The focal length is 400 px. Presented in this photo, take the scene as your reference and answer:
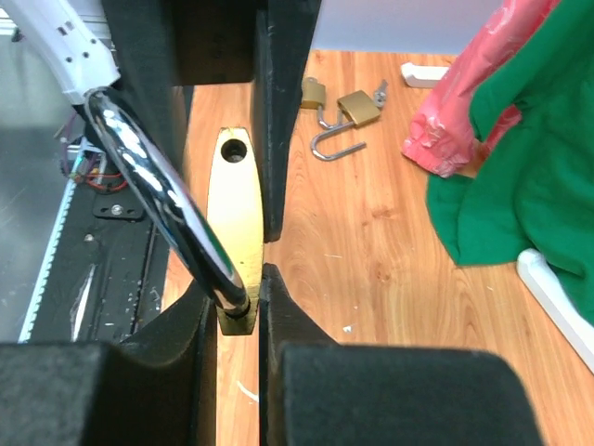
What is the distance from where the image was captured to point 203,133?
595 mm

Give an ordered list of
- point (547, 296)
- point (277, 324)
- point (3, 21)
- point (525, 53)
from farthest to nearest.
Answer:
point (3, 21) → point (547, 296) → point (525, 53) → point (277, 324)

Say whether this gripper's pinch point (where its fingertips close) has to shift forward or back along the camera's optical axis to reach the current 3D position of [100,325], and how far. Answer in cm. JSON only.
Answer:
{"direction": "forward", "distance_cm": 30.5}

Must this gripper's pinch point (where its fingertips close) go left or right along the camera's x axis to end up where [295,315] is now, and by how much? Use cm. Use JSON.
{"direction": "right", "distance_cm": 1.9}

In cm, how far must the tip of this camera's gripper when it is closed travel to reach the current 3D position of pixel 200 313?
5.5

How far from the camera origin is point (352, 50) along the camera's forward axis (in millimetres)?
746

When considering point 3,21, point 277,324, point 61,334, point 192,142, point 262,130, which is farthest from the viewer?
point 3,21

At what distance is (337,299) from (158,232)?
249 millimetres

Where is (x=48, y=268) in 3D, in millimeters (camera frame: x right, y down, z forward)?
(-313, 58, 474)

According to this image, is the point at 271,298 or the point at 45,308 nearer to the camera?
the point at 271,298

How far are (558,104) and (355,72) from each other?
1.122ft

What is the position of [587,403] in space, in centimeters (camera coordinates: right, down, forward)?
(32.0, 20.1, 47.3)

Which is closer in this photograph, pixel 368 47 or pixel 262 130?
pixel 262 130

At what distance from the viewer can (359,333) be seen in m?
0.483

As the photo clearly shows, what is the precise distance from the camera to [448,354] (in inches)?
1.37

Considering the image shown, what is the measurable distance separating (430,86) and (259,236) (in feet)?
2.106

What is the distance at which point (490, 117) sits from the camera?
0.417 meters

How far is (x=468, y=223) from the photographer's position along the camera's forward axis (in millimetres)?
538

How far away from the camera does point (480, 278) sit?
53.1 centimetres

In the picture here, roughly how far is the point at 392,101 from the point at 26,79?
59.9cm

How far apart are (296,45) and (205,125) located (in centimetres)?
50.9

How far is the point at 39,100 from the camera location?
594 mm

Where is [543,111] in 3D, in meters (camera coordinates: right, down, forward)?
(0.245, -0.111, 0.419)

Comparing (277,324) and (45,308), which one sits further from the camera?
(45,308)

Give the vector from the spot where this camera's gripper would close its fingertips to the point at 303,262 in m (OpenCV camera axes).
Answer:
(0.026, 0.032, 0.368)

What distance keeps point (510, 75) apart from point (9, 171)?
0.628m

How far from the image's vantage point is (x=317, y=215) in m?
0.550
